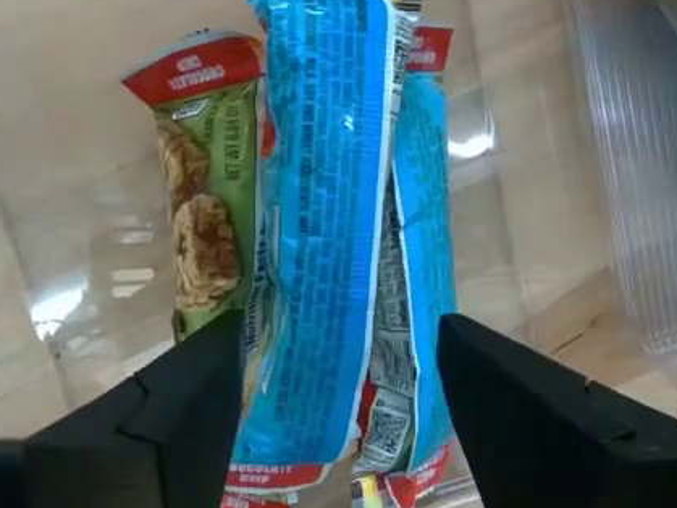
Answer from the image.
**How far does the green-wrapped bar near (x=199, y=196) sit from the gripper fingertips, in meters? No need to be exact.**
0.05m, roughly.

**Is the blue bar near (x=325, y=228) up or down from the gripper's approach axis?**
Move the gripper up.

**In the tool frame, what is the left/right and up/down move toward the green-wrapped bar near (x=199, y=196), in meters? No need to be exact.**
Move 0.04m left and 0.02m up.

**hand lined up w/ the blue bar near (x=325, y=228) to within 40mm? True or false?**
True.

